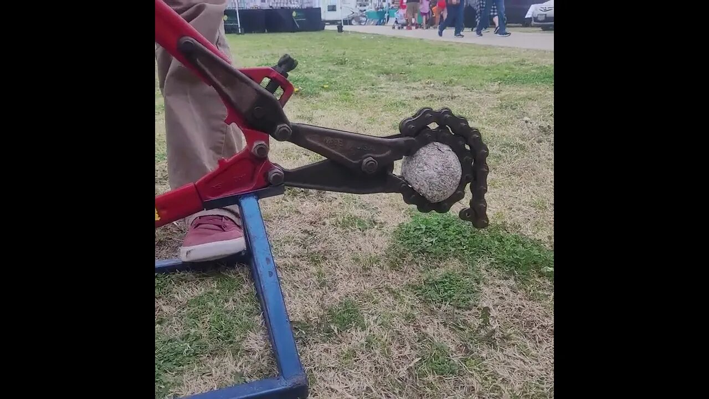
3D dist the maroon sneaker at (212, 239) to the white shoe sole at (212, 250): 29 mm
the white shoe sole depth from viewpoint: 1273 mm
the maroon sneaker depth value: 1292 mm
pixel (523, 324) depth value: 1138 mm
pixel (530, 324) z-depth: 1138 mm
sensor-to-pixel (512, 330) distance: 1122 mm
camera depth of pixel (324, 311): 1180 mm
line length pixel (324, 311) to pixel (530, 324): 354 mm
